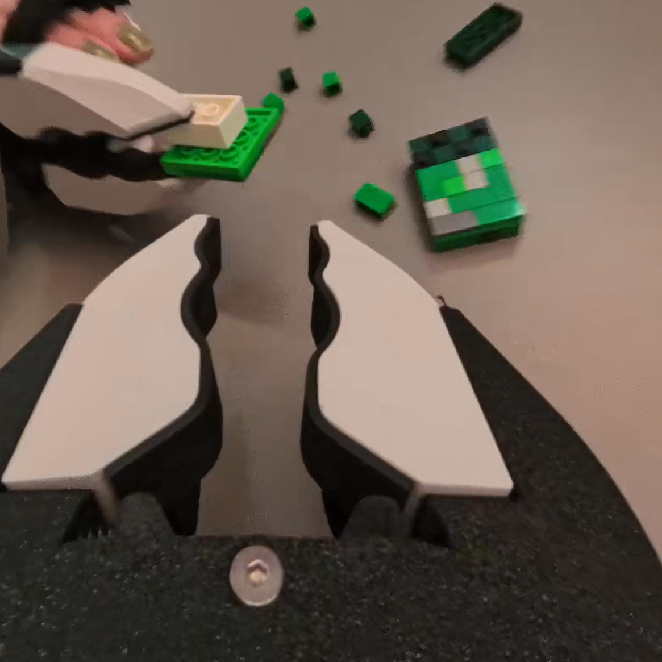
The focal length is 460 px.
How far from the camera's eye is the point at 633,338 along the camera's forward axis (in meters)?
0.173

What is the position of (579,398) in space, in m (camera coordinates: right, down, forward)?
(0.079, 0.019, 0.172)

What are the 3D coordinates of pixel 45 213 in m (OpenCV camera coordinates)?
(-0.185, -0.076, 0.261)

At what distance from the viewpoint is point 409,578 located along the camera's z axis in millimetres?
56

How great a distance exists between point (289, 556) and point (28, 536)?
3.2 cm

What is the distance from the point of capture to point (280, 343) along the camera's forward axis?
20.2cm

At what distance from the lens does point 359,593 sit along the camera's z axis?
54 mm

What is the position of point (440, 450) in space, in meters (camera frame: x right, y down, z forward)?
(0.015, 0.016, 0.073)

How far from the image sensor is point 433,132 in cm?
21.2

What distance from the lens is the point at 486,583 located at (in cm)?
5.7

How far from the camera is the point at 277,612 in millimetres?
52

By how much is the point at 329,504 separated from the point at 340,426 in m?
0.115

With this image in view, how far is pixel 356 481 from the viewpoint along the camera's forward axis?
0.075 m

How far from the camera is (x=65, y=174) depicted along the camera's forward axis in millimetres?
167

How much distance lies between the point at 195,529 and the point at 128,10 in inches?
14.15
